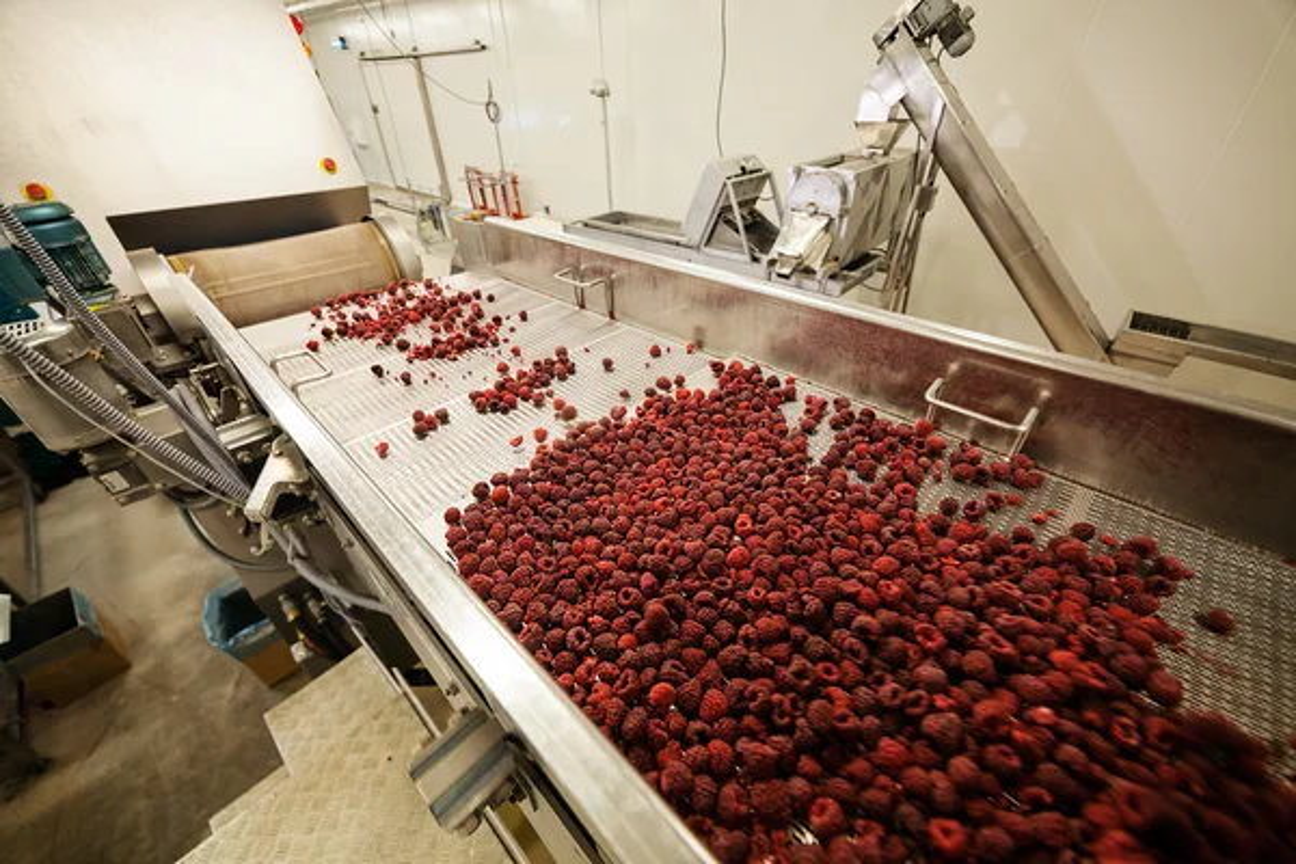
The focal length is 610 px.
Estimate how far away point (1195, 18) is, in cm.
111.5
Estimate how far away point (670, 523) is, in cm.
73.8
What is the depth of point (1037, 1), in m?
1.239
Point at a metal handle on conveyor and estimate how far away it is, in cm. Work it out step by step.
Position in the image: (981, 417)
Opposite edges: (923, 396), (1029, 433)
Apparent size = sqrt((1029 - 923)^2 + (433 - 396)^2) = 112 px
Actual size: about 13.9 cm
Distance from the camera = focal length * actual size / apparent size = 610 * 13.9 / 112 = 75.7 cm
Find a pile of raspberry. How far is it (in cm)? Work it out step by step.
Position in the image: (411, 312)
Opposite edges: (312, 314), (502, 325)
Apparent size = sqrt((502 - 312)^2 + (325 - 314)^2) = 190 px
Actual size: about 40.2 cm
Distance from the camera = focal length * actual size / apparent size = 610 * 40.2 / 190 = 129.1 cm
